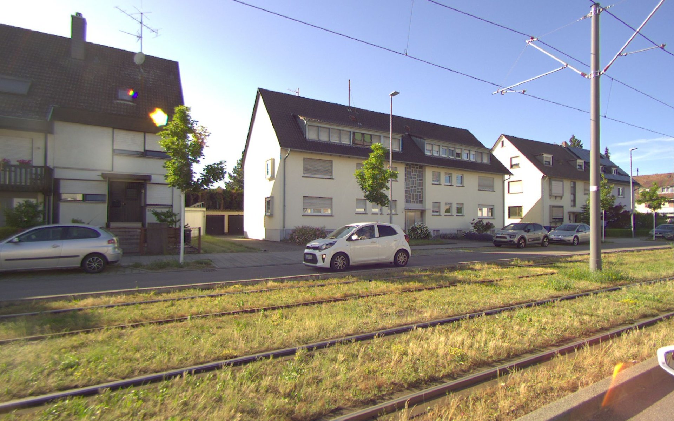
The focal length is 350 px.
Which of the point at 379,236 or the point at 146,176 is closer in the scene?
the point at 379,236

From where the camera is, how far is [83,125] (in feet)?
59.1

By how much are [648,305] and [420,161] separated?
923 inches

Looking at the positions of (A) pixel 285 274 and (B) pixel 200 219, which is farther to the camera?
(B) pixel 200 219

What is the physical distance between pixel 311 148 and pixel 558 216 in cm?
3189

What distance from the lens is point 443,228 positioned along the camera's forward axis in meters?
31.1

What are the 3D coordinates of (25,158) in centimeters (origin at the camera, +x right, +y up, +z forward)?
(-1537, 256, 1688)

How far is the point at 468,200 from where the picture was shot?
32.8m

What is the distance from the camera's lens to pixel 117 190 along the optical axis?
18.7 meters

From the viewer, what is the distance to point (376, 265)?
11.5 metres

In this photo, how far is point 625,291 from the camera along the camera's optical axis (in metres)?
6.85

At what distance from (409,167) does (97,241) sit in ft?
77.9

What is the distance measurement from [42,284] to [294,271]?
616 cm

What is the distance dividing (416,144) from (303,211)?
12766mm

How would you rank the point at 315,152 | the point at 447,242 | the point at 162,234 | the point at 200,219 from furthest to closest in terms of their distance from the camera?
1. the point at 200,219
2. the point at 315,152
3. the point at 447,242
4. the point at 162,234

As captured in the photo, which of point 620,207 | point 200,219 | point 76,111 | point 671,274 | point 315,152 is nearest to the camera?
point 671,274

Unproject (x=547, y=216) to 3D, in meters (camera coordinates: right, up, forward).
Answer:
(23.36, -0.34, 38.92)

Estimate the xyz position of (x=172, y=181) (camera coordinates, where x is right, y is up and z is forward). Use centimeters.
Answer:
(-550, 101, 1140)

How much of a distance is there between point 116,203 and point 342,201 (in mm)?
14210

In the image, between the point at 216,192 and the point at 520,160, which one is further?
the point at 216,192

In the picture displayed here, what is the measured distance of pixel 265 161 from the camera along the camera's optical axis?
1002 inches

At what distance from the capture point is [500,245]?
20377mm

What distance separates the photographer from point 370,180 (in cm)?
1538
